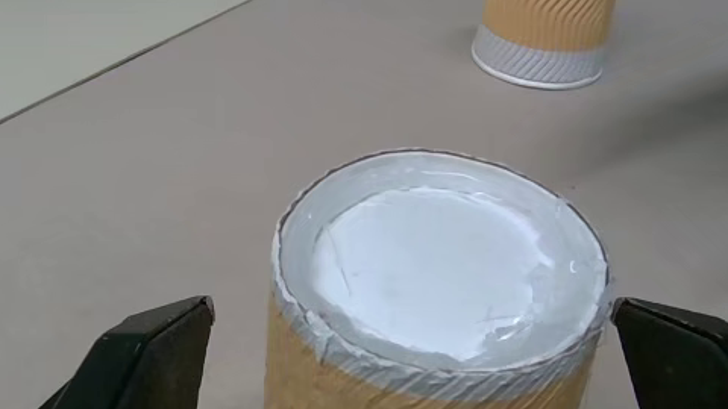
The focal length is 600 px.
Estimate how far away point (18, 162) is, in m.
0.25
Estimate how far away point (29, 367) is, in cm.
17.8
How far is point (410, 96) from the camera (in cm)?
29.8
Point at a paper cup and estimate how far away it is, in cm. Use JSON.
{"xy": [440, 300], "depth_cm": 9.5}
